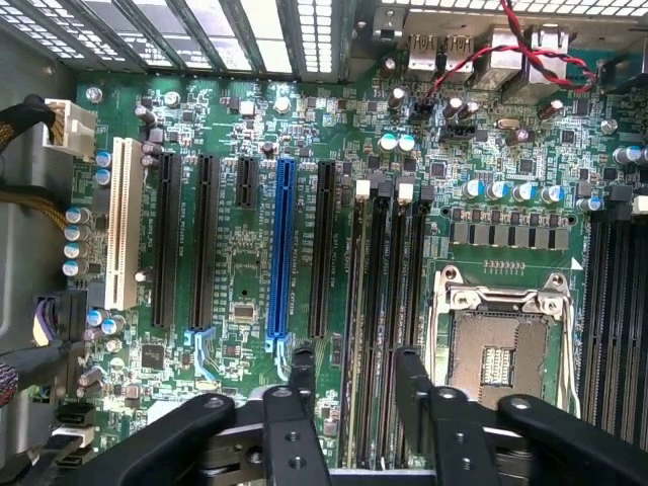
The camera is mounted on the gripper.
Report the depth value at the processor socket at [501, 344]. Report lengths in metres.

0.207 metres

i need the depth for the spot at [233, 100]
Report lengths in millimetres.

208 millimetres

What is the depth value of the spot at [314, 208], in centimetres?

20.9 centimetres

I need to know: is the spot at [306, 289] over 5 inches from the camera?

yes

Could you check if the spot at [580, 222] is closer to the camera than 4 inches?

no

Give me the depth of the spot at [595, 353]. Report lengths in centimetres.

20.5 centimetres

